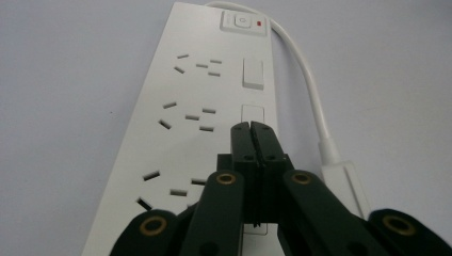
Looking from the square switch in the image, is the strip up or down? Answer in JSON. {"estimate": "down"}
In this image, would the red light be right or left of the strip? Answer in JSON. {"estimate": "right"}
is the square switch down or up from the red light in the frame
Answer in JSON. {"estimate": "down"}
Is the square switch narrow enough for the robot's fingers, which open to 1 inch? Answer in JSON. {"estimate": true}
